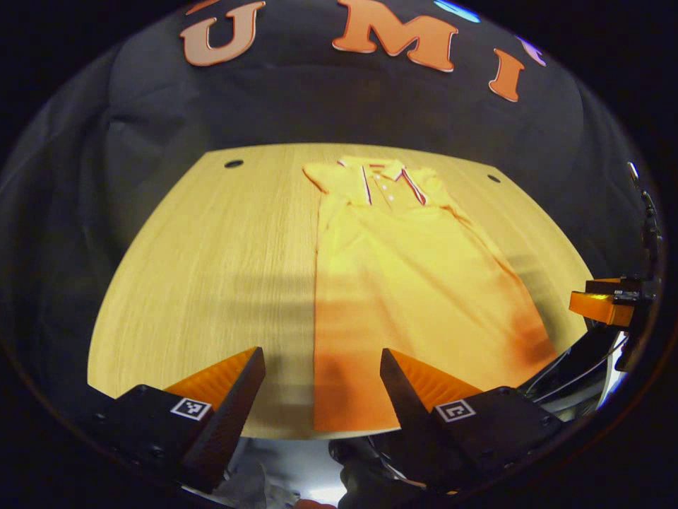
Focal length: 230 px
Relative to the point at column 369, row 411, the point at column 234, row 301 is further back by 7 cm.
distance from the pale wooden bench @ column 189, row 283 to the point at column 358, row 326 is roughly 22 cm
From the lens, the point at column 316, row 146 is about 58 cm away.
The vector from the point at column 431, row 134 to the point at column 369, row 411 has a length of 81 cm.
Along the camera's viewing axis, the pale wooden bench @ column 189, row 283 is 25 cm out.
